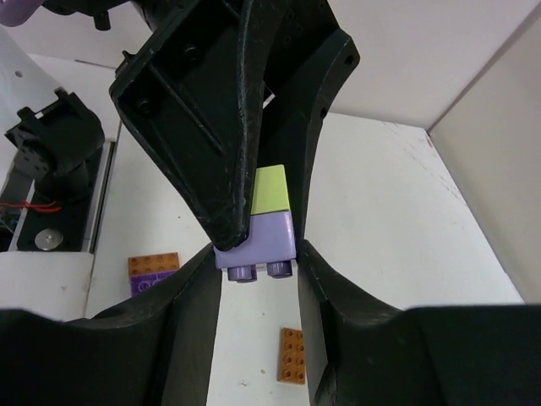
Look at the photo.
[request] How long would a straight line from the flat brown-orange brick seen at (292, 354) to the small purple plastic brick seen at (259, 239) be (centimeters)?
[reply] 33.3 centimeters
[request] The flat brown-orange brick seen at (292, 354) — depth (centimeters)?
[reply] 41.4 centimeters
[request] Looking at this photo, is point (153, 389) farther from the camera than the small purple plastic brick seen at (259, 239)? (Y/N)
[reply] N
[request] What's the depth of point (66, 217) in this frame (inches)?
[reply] 17.4 inches
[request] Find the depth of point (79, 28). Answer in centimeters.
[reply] 57.1 centimeters
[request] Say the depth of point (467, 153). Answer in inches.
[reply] 29.7 inches
